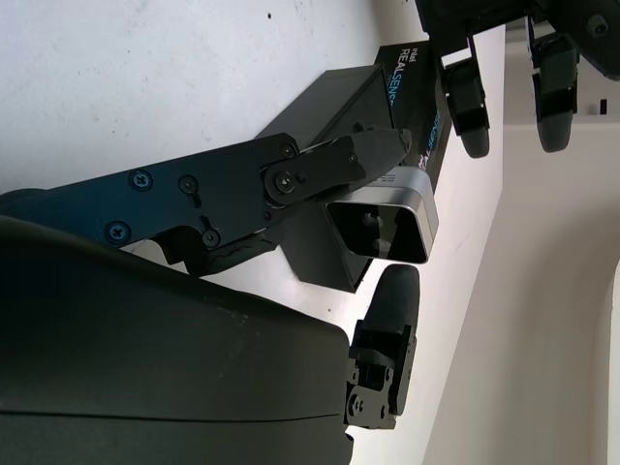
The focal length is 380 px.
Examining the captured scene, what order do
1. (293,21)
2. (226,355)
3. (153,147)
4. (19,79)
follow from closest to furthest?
(226,355) → (19,79) → (153,147) → (293,21)

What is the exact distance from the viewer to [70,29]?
0.355ft

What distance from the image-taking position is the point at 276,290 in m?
0.209

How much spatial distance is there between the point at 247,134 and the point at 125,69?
59 mm

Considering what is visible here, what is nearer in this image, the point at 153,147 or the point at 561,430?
the point at 153,147

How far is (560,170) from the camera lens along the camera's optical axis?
3.048 ft

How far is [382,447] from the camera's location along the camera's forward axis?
1.367 feet

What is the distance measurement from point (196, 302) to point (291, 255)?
0.146m

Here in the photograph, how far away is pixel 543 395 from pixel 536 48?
61.5cm

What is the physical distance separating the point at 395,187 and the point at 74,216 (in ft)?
0.371

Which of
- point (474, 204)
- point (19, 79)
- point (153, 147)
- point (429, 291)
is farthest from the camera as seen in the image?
point (474, 204)

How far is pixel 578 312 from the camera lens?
0.706 m

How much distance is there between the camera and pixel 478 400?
2.205 ft

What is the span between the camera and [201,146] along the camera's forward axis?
15.3cm

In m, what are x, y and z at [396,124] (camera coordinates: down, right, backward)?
(-0.070, 0.050, -0.243)

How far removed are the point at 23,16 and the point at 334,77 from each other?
5.30 inches

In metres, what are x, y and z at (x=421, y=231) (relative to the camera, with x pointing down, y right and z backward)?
(-0.001, 0.042, -0.154)

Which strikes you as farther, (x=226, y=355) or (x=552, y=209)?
(x=552, y=209)

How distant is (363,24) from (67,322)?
0.254 metres

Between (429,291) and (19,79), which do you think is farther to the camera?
(429,291)

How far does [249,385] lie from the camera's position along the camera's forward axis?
69 millimetres

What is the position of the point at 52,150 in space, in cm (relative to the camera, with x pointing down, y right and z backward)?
(-2.4, -7.7, -10.9)

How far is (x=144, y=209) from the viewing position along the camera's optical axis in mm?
70
